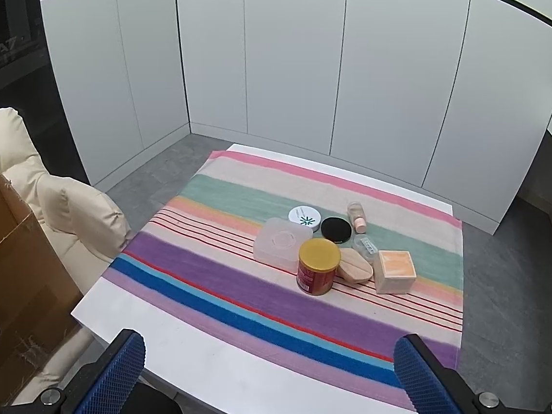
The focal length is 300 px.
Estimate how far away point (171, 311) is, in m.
0.403
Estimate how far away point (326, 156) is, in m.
1.403
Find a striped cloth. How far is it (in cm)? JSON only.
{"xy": [217, 290], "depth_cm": 42.8}
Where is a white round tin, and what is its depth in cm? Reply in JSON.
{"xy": [304, 215], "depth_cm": 51.4}
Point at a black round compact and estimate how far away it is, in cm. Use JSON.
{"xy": [334, 228], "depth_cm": 50.5}
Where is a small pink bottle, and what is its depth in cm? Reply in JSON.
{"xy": [357, 215], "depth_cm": 51.0}
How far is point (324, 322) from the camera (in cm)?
39.4
